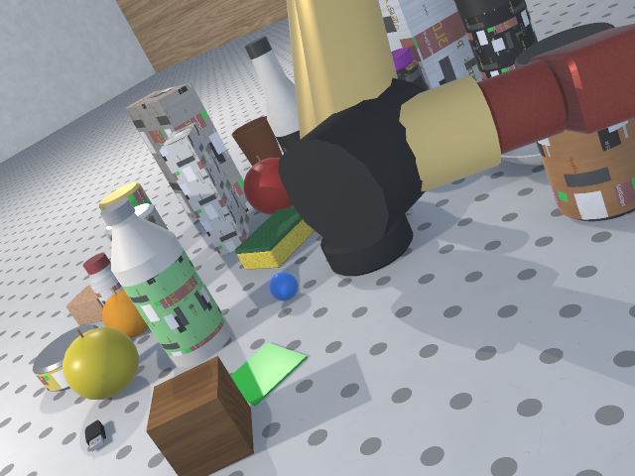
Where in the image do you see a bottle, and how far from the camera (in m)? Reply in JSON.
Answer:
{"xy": [165, 287], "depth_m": 0.624}

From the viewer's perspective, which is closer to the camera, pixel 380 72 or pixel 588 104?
pixel 588 104

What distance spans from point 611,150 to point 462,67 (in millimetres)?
373

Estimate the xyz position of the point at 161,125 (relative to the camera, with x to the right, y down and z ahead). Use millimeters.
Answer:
(-231, -166, 966)

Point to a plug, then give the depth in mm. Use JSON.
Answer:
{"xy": [95, 434], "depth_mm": 604}

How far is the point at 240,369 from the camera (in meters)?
0.605

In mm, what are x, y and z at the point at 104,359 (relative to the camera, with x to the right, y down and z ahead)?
(-208, 119, 640)

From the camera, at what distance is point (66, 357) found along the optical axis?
2.132 ft

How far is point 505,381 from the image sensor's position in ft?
1.454

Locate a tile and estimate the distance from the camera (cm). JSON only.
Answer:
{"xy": [265, 372], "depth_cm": 58.2}

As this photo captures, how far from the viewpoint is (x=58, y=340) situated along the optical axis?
0.783m

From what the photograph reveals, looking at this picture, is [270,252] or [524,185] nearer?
[524,185]

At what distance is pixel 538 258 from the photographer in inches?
21.78

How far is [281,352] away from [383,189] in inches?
11.67

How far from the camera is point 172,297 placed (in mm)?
628

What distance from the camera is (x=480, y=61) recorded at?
0.803m

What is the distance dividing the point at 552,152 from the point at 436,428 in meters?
0.257

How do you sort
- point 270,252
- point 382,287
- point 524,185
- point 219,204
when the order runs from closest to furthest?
1. point 382,287
2. point 524,185
3. point 270,252
4. point 219,204

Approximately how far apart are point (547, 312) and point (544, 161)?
0.150 m

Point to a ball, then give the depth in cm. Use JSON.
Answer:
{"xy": [283, 286], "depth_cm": 67.1}

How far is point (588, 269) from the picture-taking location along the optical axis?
51.0 centimetres
